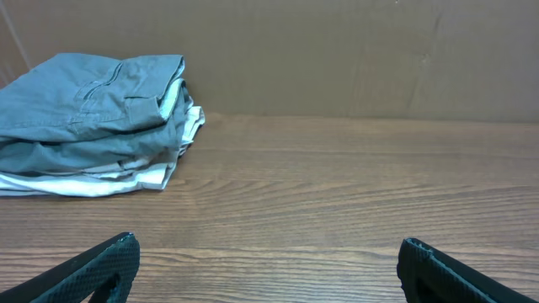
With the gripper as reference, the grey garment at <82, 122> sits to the left.
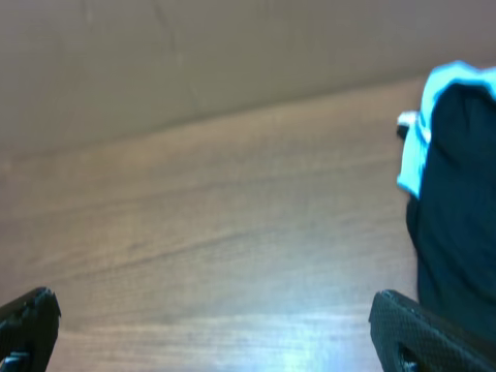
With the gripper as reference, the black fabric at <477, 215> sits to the right.
